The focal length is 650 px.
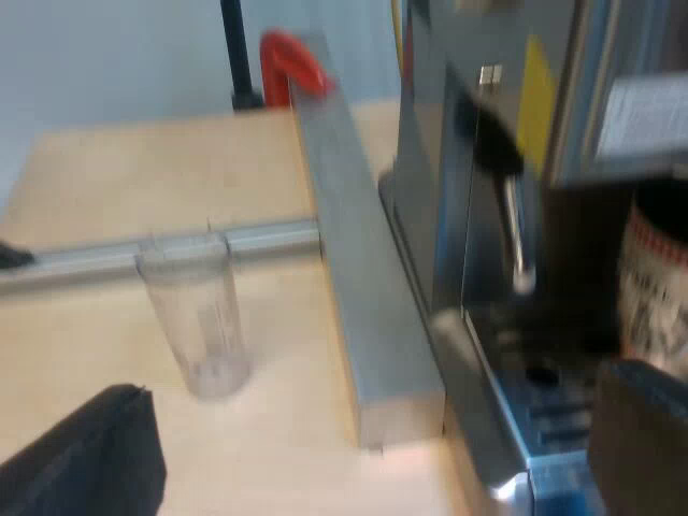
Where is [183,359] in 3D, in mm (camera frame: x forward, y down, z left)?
(393, 51, 102)

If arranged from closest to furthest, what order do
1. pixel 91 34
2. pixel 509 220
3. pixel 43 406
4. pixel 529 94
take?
1. pixel 529 94
2. pixel 509 220
3. pixel 43 406
4. pixel 91 34

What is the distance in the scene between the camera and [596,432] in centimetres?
11.7

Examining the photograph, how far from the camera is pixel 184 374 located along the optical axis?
40.6 centimetres

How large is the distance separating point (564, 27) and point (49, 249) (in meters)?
0.45

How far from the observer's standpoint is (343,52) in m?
1.12

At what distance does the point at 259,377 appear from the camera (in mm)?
433

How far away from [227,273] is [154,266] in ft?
0.13

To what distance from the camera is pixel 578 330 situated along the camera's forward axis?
0.38 meters

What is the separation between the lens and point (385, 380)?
0.36 metres

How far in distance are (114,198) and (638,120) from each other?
509mm

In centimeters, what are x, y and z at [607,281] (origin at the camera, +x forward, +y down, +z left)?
(40.1, 0.4, -15.6)

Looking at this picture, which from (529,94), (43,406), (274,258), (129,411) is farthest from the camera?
(274,258)

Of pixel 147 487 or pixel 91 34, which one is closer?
pixel 147 487

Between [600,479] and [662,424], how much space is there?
0.093 ft

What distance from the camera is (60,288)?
1.649 ft

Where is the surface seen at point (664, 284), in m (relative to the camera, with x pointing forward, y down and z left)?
(0.306, 0.005, -0.145)

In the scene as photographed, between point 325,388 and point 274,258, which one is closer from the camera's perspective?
point 325,388

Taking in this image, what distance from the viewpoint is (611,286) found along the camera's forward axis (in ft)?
1.33

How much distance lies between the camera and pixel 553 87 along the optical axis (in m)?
0.20

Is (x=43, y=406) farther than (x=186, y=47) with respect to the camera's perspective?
No

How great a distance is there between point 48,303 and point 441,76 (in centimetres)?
34.1

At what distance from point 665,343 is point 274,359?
9.46 inches
